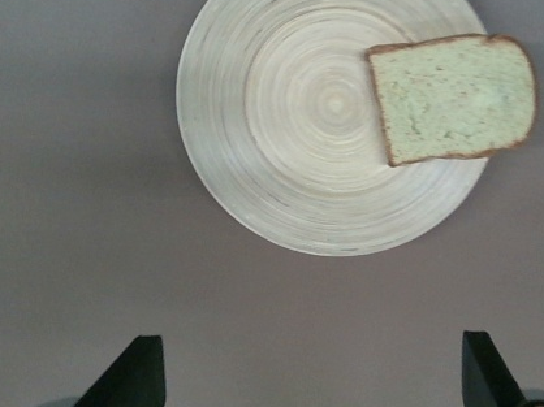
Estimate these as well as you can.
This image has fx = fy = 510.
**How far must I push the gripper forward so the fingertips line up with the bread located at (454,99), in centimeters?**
Approx. 29.3 cm.

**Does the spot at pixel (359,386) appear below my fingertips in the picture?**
Yes.

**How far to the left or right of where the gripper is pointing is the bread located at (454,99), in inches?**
Right: 4.1 in.

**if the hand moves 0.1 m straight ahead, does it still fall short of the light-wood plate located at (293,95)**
Yes.

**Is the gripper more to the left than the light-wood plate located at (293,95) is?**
No.

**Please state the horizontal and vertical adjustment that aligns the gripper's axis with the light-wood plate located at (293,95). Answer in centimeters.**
Left: 4.4 cm / up: 8.9 cm.

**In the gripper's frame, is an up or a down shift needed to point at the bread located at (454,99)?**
Up.

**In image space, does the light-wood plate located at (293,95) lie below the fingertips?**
No.

